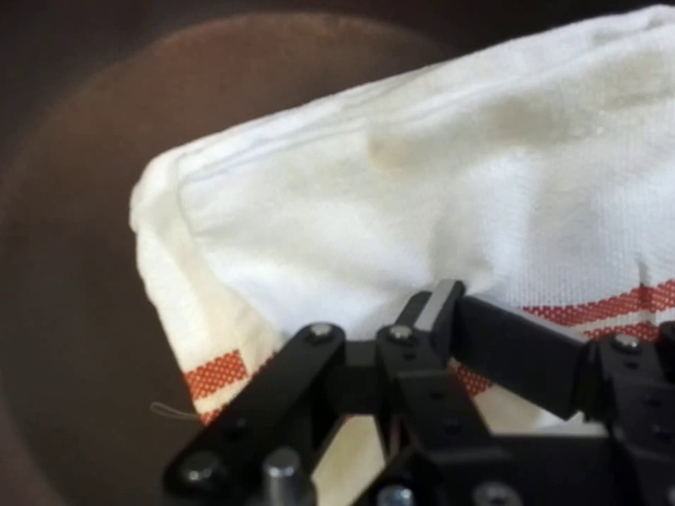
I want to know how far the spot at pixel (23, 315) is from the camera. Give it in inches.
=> 7.4 in
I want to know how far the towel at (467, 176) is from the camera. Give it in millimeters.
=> 150 mm
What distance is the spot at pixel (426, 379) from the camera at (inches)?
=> 3.9 in
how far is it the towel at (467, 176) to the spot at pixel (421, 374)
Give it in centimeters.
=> 7.1 cm
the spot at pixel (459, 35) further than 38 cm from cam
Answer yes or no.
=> No
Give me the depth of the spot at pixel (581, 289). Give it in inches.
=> 5.8 in
